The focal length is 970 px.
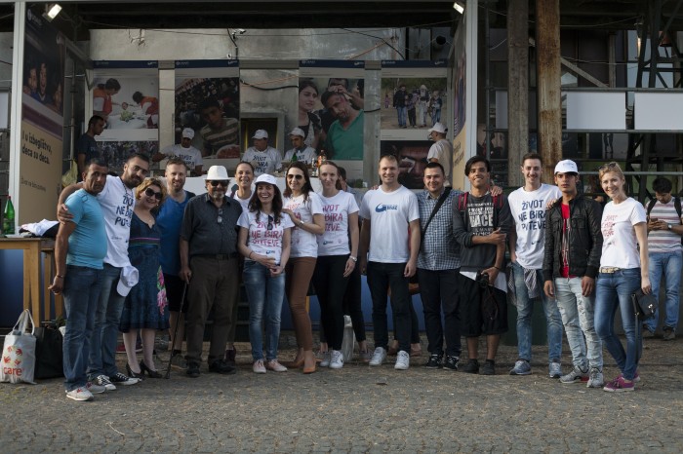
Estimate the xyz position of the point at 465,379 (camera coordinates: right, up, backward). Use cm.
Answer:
(102, -126, -798)

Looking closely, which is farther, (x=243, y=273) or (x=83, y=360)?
(x=243, y=273)

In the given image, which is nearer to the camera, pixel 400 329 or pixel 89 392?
pixel 89 392

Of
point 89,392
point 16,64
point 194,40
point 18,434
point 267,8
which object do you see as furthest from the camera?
point 194,40

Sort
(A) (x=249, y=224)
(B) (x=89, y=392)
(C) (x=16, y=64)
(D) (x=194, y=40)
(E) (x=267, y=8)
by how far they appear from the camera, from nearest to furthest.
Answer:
1. (B) (x=89, y=392)
2. (A) (x=249, y=224)
3. (C) (x=16, y=64)
4. (E) (x=267, y=8)
5. (D) (x=194, y=40)

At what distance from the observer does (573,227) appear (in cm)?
779

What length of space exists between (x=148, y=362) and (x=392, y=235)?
2.42m

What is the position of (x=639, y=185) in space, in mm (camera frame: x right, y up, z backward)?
(4911, 683, -15969)

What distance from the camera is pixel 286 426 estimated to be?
6113mm

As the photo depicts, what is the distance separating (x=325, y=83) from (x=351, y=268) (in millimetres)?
7618

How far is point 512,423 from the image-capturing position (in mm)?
6215

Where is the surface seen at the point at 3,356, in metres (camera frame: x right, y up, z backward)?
(-2.71, -1.03, -7.76)

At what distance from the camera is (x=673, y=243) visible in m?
11.2

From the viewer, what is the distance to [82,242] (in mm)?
7020

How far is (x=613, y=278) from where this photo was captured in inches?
294

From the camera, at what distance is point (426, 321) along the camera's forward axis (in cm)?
867

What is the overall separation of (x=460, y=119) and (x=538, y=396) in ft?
19.6

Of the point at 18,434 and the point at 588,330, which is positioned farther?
the point at 588,330

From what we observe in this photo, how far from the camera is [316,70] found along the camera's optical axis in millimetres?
15734

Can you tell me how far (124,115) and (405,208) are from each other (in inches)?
311

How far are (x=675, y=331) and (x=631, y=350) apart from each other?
13.8 ft

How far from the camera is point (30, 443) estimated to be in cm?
566

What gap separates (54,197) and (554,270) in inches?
298
